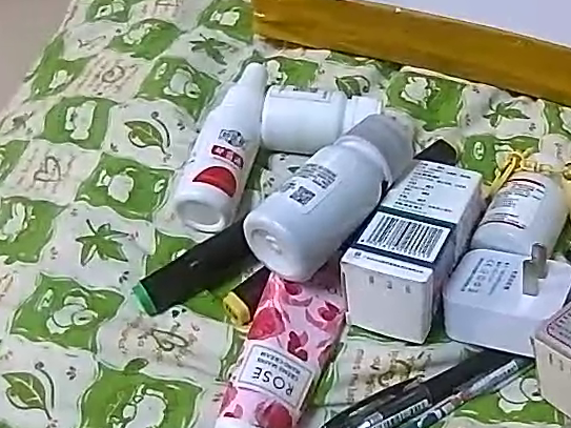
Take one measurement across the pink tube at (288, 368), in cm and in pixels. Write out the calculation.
Real size ≈ 2.9 cm
Edge pixels: (244, 351), (316, 380)
Size in pixels = √((316 - 244)² + (380 - 351)²) = 78 px
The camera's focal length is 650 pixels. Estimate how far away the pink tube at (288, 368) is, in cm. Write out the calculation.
Distance from the camera = focal length · real size / size in pixels = 650 · 2.9 / 78 = 24.2 cm
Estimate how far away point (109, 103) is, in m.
0.327
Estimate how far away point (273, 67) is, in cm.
36.5
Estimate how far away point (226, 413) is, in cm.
22.3
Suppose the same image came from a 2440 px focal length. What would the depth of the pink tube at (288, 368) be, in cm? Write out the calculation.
Distance from the camera = focal length · real size / size in pixels = 2440 · 2.9 / 78 = 90.7 cm
